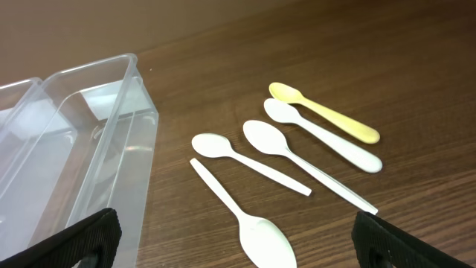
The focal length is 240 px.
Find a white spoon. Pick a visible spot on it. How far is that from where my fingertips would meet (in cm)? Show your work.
Where the fingertips would meet: pixel (235, 221), depth ≈ 9.5 cm
White spoon: pixel (281, 112), depth ≈ 32.3 cm
Ahead = object depth - fingertip depth = 32.3 - 9.5 = 22.8 cm
Right of the fingertips ≈ 6.1 cm
Down from the fingertips ≈ -6.3 cm
Straight-line distance = √(ahead² + right² + down²) = √(22.8² + 6.1² + (-6.3)²) = 24.4 cm
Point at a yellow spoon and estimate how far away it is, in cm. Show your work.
Location: (283, 92)
Opposite edges: (269, 85), (379, 139)
Size in the image = √((379 - 269)² + (139 - 85)²) = 123 px
True size ≈ 16.6 cm
Distance from the camera = focal length × true size / size in the image = 240 × 16.6 / 123 = 32.4 cm
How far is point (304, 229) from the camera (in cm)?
21.6
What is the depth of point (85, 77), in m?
0.332
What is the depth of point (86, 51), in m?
0.538
